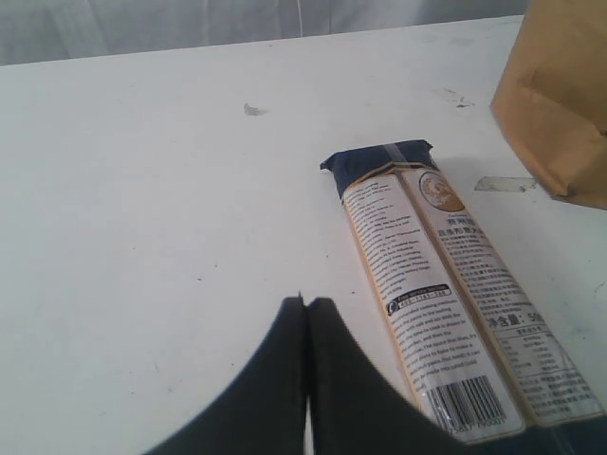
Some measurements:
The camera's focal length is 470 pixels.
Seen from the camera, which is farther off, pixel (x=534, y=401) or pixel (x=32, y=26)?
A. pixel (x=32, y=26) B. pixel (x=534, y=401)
A
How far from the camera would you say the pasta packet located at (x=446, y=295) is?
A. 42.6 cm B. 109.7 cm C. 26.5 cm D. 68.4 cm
C
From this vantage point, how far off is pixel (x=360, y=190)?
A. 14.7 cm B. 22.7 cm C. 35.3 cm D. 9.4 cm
C
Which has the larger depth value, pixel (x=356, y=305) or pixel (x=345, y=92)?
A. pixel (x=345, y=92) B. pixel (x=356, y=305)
A
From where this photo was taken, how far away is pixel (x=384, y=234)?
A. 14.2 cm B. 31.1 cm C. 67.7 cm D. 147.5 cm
B
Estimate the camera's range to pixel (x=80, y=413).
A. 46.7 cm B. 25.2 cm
B
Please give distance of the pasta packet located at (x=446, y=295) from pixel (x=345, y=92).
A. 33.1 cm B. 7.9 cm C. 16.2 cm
A
